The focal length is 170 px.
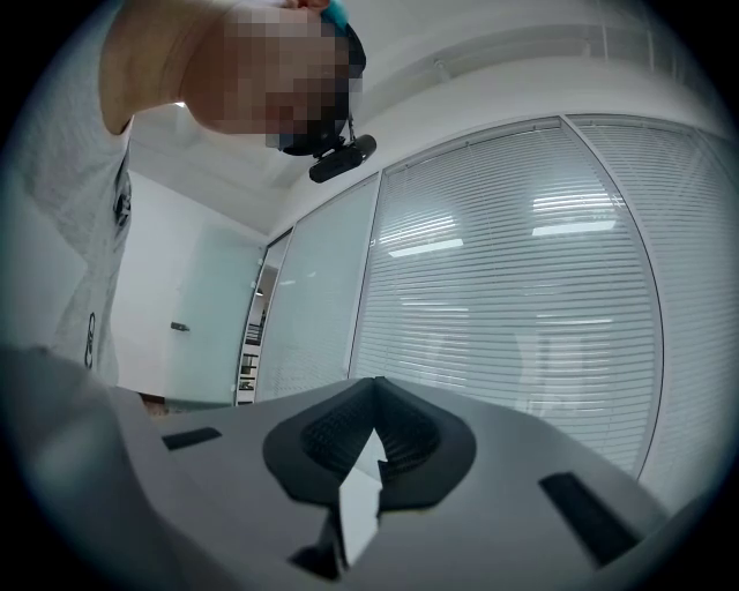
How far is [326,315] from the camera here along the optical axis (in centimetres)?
91.7

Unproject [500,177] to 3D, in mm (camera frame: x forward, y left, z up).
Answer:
(530, -523, 471)

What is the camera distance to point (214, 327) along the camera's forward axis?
5.342 ft

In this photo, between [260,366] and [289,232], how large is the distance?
1.370m

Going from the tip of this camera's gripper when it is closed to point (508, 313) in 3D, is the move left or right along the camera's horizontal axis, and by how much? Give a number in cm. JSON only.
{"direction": "right", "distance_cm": 41.0}

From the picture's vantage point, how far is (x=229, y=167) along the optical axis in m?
1.756

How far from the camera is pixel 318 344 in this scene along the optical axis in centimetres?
89.8

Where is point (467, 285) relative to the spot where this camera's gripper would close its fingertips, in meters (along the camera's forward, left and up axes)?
(0.430, -0.326, 0.079)

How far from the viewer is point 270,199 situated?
221.9cm

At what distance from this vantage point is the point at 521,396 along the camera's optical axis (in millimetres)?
345

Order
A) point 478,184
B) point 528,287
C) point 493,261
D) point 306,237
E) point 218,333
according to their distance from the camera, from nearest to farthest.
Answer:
point 528,287 → point 493,261 → point 478,184 → point 306,237 → point 218,333

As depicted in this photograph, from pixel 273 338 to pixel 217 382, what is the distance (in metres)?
1.339

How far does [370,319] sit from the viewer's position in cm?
74.6

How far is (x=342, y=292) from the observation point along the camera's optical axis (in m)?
0.888

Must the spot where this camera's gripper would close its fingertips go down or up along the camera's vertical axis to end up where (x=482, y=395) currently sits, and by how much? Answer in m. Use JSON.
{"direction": "down", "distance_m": 0.242}

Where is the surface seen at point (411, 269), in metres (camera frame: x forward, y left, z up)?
(0.687, -0.164, 0.097)

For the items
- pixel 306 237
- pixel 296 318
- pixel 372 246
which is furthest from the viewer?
pixel 306 237

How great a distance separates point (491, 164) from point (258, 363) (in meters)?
2.044

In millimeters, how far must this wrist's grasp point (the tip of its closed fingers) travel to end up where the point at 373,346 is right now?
613

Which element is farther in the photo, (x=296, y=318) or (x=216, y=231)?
(x=216, y=231)

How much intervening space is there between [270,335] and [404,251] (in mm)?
1215

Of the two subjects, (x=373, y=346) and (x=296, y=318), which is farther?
(x=296, y=318)

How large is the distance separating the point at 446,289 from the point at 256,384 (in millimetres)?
1631

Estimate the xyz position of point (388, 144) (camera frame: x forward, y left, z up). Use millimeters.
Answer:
(1018, -126, 1059)

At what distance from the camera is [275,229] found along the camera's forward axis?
2.054m

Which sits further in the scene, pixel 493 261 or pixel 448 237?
pixel 448 237

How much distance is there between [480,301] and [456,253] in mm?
198
